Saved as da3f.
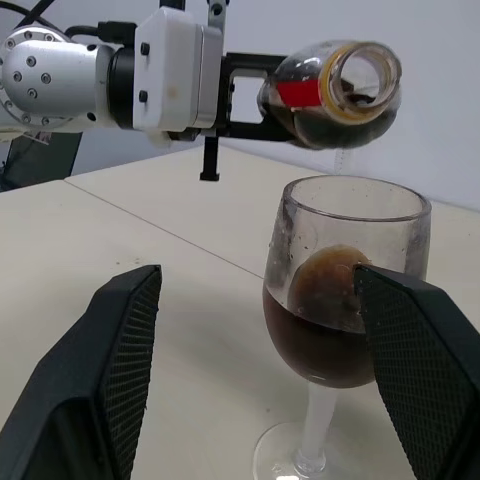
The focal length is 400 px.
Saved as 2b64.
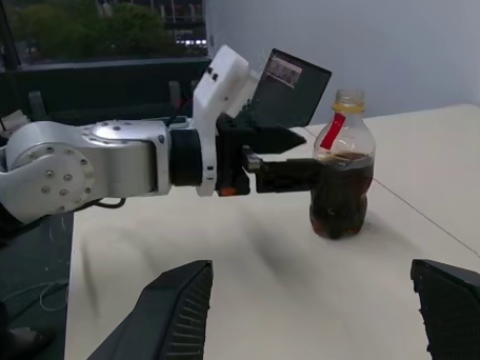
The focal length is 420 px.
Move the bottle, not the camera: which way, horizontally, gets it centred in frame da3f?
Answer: left
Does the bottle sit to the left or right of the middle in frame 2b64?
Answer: right
